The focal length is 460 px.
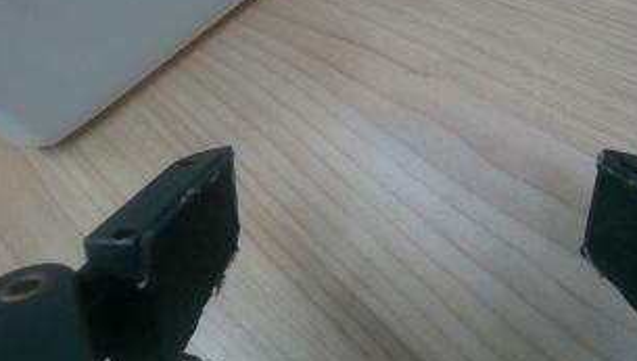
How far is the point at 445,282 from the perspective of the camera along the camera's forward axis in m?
0.120

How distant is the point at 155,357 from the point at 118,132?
12.8cm

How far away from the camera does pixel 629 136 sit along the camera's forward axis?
0.418 ft

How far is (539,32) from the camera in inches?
6.16

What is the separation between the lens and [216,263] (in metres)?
0.092

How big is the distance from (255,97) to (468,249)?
9.6cm

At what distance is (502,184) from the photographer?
13.0cm

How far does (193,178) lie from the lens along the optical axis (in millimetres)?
84

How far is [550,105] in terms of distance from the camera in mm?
140

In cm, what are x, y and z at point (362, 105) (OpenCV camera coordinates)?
(1.6, -2.7, 15.9)

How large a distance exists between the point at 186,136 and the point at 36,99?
49mm

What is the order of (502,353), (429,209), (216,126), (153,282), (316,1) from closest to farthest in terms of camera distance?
(153,282) → (502,353) → (429,209) → (216,126) → (316,1)

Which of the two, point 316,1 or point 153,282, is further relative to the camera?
point 316,1

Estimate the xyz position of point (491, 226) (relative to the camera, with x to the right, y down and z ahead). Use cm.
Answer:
(4.9, 1.3, 12.5)

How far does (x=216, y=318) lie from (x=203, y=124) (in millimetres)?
73

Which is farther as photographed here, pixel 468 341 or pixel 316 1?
pixel 316 1

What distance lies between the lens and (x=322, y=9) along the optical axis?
192mm

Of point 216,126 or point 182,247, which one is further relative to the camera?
point 216,126

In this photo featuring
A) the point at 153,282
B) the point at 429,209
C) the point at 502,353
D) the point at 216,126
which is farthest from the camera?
the point at 216,126

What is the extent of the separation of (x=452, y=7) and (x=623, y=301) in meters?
0.123

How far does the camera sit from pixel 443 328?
0.115 meters

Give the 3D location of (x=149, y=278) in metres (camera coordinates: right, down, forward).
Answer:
(-0.024, 0.014, 0.068)
